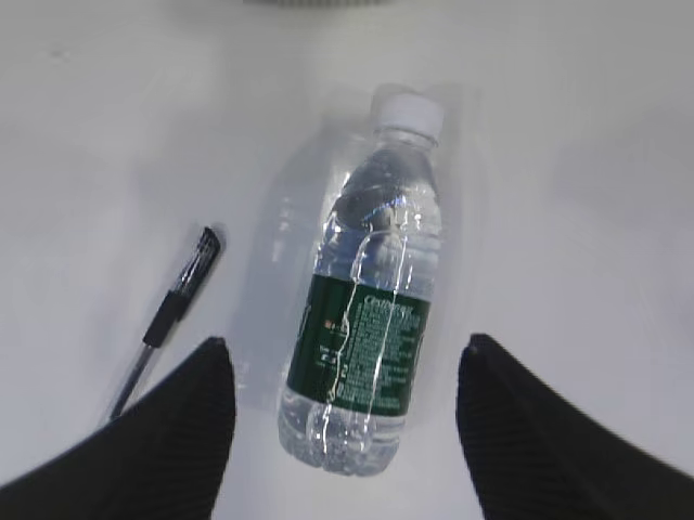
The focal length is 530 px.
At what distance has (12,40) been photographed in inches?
11.93

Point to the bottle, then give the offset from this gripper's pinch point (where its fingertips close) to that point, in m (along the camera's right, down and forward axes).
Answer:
(374, 314), offset (0.013, 0.008, 0.115)

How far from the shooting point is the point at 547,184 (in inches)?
11.77

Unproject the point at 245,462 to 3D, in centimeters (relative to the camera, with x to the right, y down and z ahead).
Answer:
(-5.6, 12.0, 28.8)

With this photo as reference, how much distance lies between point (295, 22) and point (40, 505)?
288mm

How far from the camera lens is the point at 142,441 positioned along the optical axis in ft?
0.251

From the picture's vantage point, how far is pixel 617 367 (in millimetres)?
292

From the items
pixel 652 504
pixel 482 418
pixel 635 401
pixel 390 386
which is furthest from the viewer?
pixel 635 401

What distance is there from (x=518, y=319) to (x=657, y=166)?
11.6cm

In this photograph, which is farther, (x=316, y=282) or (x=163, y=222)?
(x=163, y=222)

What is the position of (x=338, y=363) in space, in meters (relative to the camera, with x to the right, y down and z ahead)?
(-0.004, 0.055, 0.235)

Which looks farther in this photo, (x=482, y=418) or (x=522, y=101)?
(x=522, y=101)

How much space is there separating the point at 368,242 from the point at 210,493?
0.508 feet

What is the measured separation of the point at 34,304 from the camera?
29.3cm

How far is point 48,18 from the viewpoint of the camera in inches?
11.96

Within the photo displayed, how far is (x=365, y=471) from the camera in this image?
24.6 centimetres

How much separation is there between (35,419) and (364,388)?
187 millimetres

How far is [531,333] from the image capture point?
0.961 ft
